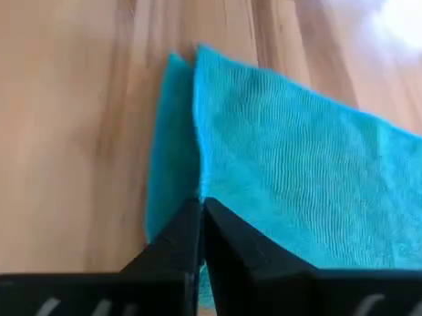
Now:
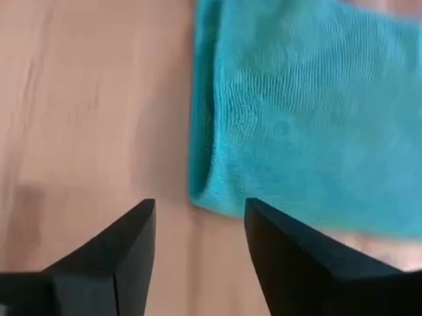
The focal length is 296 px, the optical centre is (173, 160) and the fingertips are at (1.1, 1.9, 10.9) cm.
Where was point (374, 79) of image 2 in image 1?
[336, 165]
